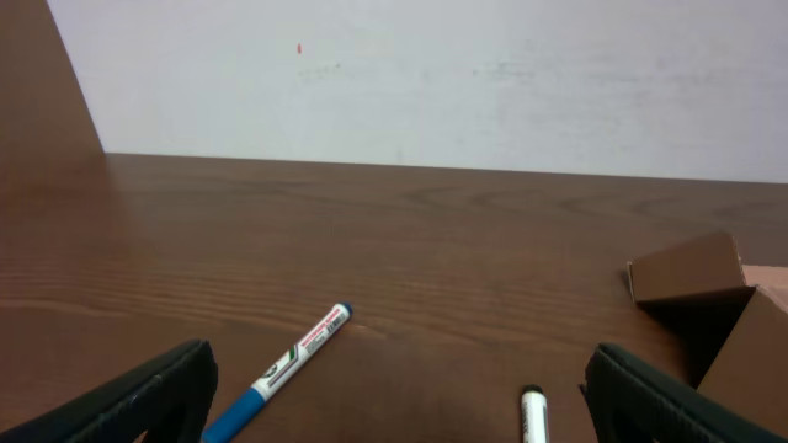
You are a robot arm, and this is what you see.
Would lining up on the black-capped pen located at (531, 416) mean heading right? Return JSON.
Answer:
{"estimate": true}
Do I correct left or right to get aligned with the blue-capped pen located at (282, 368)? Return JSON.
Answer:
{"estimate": "left"}
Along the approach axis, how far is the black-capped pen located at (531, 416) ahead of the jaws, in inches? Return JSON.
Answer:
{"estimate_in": 3.9}
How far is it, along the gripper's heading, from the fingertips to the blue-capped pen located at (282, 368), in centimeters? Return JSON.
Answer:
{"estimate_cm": 13.6}
